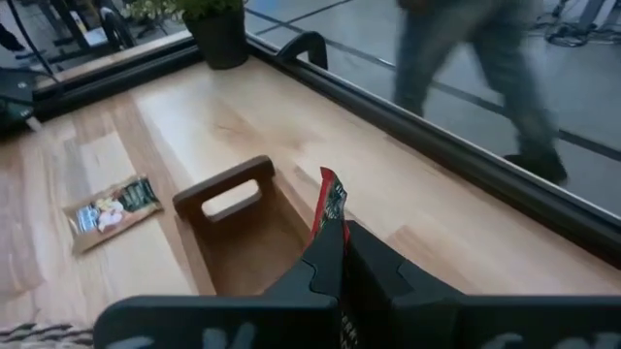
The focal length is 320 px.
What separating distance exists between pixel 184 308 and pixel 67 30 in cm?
372.6

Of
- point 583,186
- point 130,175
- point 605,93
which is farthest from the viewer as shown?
point 605,93

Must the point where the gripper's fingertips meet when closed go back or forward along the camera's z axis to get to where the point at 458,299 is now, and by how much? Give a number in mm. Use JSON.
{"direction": "back", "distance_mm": 73}

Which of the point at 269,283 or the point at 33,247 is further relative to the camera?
the point at 33,247

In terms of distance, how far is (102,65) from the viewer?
505mm

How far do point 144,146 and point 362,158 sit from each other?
24.5 centimetres

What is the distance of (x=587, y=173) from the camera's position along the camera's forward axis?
130.5 cm

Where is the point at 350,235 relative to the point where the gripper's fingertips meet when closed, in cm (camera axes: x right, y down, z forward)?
(0.1, -0.1, -1.7)

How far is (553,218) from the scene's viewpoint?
21.9 cm

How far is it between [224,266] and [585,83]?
2.295 m

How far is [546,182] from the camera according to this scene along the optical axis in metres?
0.231

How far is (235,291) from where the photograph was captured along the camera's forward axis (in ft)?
0.693

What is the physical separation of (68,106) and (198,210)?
0.368 metres

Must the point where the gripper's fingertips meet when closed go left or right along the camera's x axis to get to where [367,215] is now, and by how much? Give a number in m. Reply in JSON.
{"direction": "right", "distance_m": 0.034}

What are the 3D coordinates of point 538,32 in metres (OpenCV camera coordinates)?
(1.628, -1.033, 2.250)

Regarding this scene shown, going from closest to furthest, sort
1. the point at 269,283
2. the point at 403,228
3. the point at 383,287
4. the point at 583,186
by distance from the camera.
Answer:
the point at 383,287, the point at 269,283, the point at 403,228, the point at 583,186

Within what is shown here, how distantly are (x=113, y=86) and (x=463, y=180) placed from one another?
1.559 ft

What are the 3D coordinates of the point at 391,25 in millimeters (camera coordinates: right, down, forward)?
(684, -1288, 2693)

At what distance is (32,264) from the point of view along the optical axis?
0.833ft

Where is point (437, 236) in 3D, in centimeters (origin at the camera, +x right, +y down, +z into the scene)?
(9.2, 4.4, 23.1)

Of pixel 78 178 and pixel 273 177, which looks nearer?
pixel 273 177

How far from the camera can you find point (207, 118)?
38.5 centimetres

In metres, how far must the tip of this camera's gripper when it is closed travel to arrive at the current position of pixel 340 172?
0.183

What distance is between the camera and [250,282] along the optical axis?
0.702 ft

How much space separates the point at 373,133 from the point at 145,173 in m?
0.237

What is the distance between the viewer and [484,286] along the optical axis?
20.0 cm

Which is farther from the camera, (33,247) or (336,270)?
(33,247)
